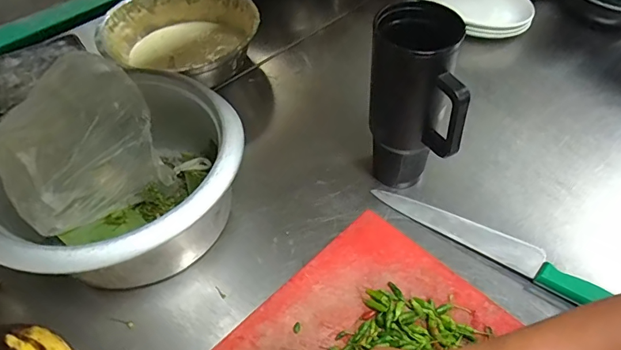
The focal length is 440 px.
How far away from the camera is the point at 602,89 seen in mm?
763

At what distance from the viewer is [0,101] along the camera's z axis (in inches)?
29.79

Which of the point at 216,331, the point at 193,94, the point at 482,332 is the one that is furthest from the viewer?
the point at 193,94

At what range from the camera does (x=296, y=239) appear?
1.939ft

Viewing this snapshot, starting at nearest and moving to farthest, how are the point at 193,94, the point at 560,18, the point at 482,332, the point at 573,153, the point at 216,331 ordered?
the point at 482,332, the point at 216,331, the point at 193,94, the point at 573,153, the point at 560,18

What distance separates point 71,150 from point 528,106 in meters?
0.680

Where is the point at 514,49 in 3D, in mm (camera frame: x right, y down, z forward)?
(390, -239, 822)

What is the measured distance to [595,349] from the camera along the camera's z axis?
1.098ft

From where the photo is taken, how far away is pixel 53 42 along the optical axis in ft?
2.756

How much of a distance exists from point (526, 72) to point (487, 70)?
8.0cm

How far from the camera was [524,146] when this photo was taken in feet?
2.228

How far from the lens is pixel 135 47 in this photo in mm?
845

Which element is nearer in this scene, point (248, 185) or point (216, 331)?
point (216, 331)

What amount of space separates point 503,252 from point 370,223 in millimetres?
178

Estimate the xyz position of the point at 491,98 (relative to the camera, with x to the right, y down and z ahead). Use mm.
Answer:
(325, -138, 772)

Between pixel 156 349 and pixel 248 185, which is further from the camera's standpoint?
pixel 248 185

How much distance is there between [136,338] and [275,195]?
0.247 metres

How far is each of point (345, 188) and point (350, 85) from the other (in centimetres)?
26.5

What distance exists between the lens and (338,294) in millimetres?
517

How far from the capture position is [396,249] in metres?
0.551

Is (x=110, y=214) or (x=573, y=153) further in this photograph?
(x=573, y=153)

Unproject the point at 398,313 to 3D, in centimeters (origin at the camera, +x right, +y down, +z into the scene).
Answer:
(9.9, 15.6, 48.1)

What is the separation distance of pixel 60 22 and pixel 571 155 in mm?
999
